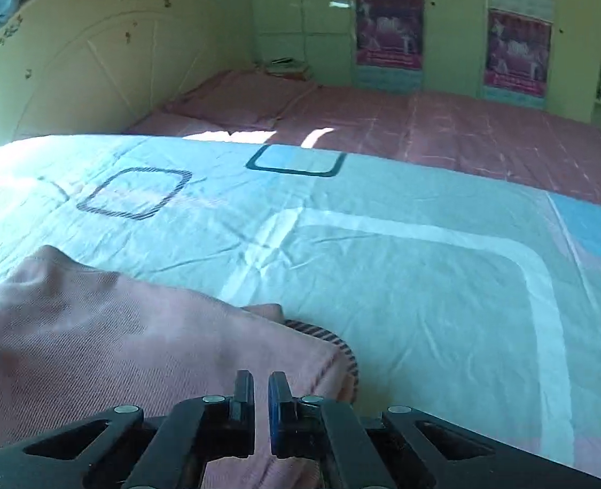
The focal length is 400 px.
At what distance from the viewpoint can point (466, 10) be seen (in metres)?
1.81

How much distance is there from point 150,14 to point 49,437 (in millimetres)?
1587

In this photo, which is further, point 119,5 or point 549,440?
point 119,5

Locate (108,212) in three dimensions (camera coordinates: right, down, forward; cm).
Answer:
(-19.4, -3.6, 37.3)

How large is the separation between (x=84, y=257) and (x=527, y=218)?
0.42m

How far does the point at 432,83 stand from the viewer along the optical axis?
6.955ft

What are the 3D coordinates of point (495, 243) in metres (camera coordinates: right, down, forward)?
(0.173, -0.004, 0.323)

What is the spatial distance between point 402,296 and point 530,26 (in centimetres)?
230.5

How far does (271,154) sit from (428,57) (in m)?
2.01

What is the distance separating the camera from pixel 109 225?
1.166ft

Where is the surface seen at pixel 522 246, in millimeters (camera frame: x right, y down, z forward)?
(200, -3, 320)

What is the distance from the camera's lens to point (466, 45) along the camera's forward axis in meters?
1.93

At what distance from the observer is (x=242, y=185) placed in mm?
410

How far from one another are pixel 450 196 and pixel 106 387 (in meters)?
0.35

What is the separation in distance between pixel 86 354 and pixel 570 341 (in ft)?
1.04

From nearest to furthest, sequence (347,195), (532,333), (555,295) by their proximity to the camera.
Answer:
(532,333), (555,295), (347,195)

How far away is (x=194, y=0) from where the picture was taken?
4.925 ft

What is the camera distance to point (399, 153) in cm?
113.2

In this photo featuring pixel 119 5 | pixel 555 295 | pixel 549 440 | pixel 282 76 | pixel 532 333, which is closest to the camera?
pixel 549 440

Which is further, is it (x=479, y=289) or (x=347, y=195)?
(x=347, y=195)

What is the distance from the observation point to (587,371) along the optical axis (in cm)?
21.0

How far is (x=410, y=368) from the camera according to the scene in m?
0.23
